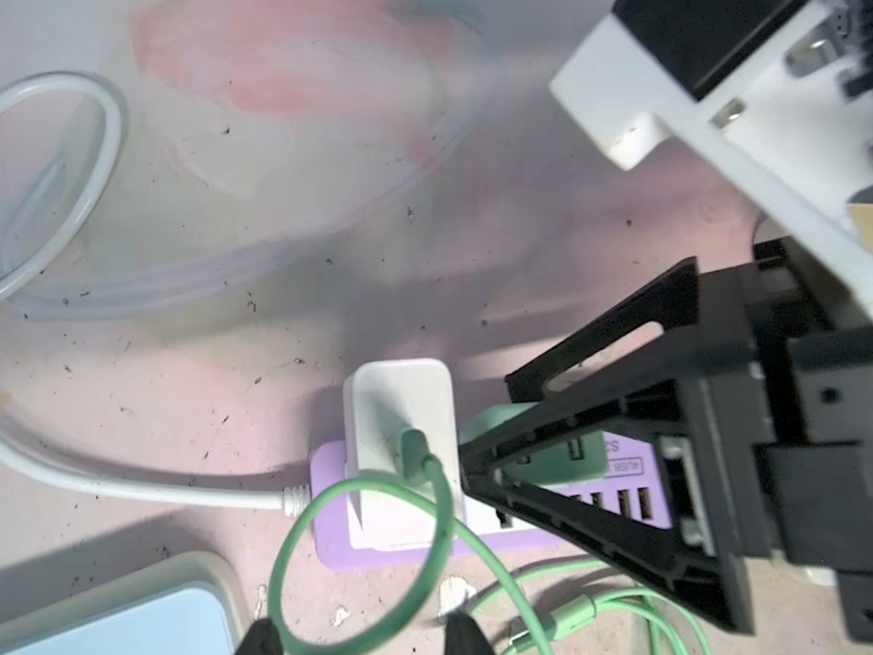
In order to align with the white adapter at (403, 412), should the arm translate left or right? right
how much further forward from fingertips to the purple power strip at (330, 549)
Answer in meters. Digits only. 0.087
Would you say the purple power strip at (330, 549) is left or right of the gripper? left
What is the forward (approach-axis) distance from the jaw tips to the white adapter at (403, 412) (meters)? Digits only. 0.079
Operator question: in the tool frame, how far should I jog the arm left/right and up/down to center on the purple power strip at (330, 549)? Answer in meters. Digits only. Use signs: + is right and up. (-0.013, -0.080)
